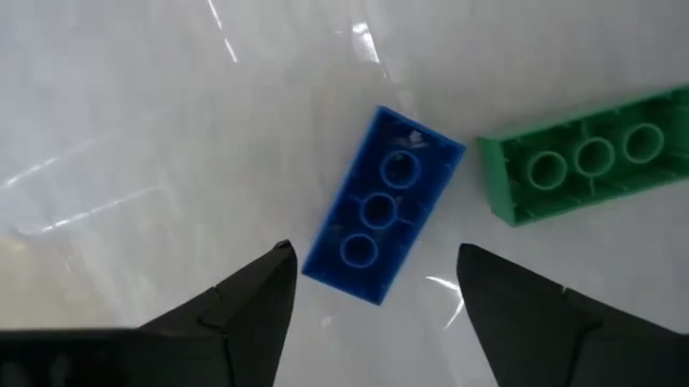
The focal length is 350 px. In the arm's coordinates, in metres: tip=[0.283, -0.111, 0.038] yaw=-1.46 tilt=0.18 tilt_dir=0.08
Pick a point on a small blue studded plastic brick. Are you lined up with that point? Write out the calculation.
Small blue studded plastic brick: at (382, 204)
Spot straight below the gripper: (376, 245)
Offset right in the picture ≈ 0.002 m
Offset up in the picture ≈ 0.015 m
Picture right, in the arm's axes = (cos(yaw), sin(yaw)) = (cos(-1.46), sin(-1.46)) = (0.111, -0.994)
Picture up, in the arm's axes = (-sin(yaw), cos(yaw)) = (0.994, 0.111)
Move = offset right × picture right + offset up × picture up = 0.002 × (0.111, -0.994) + 0.015 × (0.994, 0.111) = (0.015, 0.000) m
Target = tip + move = (0.283, -0.111) + (0.015, 0.000) = (0.298, -0.111) m
Distance to move = √(0.015² + 0.000²) = 0.015 m
Lined up (within 0.02 m)? 0.015 < 0.02, so yes
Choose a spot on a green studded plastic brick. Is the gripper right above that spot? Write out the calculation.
Green studded plastic brick: at (581, 156)
Spot straight below the gripper: (376, 245)
Offset right in the picture ≈ 0.069 m
Offset up in the picture ≈ 0.031 m
Picture right, in the arm's axes = (cos(yaw), sin(yaw)) = (cos(-1.46), sin(-1.46)) = (0.111, -0.994)
Picture up, in the arm's axes = (-sin(yaw), cos(yaw)) = (0.994, 0.111)
Move = offset right × picture right + offset up × picture up = 0.069 × (0.111, -0.994) + 0.031 × (0.994, 0.111) = (0.038, -0.065) m
Target = tip + move = (0.283, -0.111) + (0.038, -0.065) = (0.321, -0.176) m
Distance to move = √(0.038² + (-0.065)²) = 0.075 m
Lined up (within 0.02 m)? 0.075 ≥ 0.02, so no
